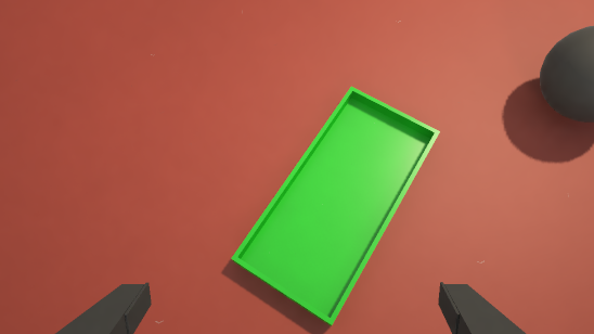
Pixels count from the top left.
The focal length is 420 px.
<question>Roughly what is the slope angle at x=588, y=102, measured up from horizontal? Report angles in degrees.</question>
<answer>77</answer>
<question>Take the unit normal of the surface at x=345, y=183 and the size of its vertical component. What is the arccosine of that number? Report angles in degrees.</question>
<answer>0</answer>
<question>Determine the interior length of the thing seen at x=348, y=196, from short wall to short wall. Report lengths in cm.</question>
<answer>12.3</answer>
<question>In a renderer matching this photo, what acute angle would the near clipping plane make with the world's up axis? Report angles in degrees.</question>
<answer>66</answer>
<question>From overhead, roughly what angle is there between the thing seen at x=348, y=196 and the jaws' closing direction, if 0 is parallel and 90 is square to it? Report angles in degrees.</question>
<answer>58</answer>
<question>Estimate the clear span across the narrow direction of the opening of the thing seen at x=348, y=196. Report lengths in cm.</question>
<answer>5.7</answer>
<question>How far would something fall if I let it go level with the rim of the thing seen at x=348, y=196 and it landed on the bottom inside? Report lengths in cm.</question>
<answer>0.8</answer>
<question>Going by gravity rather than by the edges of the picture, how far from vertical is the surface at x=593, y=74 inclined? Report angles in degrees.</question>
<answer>42</answer>
